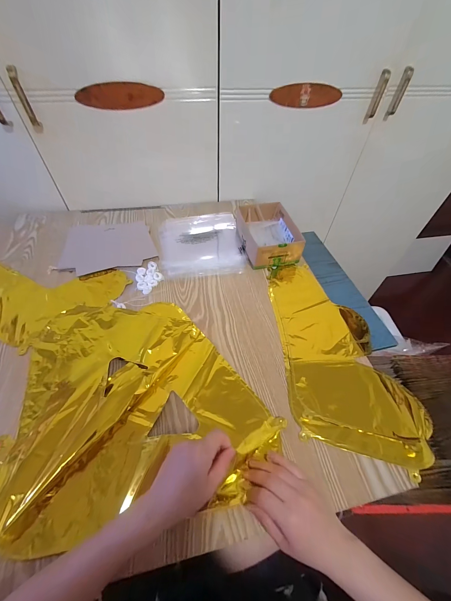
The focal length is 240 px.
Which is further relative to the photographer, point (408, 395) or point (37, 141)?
point (37, 141)

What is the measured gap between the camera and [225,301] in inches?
21.52

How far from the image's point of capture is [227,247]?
0.66 metres

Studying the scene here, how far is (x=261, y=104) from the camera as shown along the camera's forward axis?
64.9 cm

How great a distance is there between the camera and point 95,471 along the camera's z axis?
1.194ft

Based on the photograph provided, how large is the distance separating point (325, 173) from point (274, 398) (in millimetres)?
771

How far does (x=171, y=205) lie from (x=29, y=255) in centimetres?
41.9

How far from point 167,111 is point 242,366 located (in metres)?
0.65

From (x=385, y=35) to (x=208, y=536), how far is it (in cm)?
108.2

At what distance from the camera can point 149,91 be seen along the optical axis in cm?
58.1

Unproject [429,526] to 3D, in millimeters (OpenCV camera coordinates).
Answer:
(724, 801, 867)

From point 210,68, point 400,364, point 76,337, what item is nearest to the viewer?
point 76,337

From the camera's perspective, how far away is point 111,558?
0.810 feet

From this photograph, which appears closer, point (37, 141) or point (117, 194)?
point (37, 141)

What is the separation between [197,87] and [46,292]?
613 millimetres

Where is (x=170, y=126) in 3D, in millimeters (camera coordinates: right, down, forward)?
(-146, -462, 649)

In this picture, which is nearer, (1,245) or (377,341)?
(377,341)

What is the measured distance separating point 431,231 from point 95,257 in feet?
7.84

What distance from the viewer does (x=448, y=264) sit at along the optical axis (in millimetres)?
1789

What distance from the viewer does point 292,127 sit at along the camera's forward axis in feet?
2.31

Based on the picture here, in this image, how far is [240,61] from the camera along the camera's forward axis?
22.86 inches

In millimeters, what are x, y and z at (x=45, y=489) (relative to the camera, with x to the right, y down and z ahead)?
(-230, 241, 312)

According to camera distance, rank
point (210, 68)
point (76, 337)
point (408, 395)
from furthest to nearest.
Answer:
point (210, 68), point (76, 337), point (408, 395)
